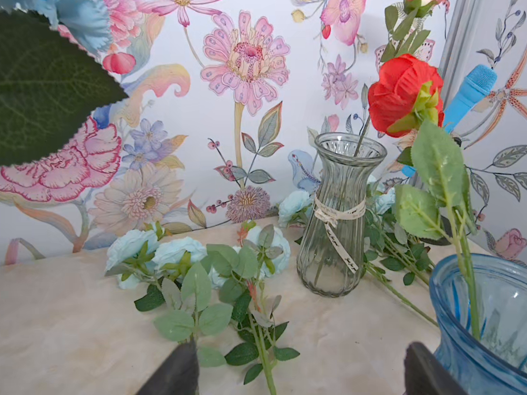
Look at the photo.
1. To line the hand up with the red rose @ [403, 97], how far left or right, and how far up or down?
right 8.9 centimeters and up 2.2 centimeters
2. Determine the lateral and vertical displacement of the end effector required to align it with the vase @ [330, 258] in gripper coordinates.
right 3.9 centimeters and down 20.5 centimeters
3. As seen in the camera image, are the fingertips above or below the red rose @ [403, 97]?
below
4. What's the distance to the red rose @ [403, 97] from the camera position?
28.3 centimeters
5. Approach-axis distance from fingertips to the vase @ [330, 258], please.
29.3 centimeters
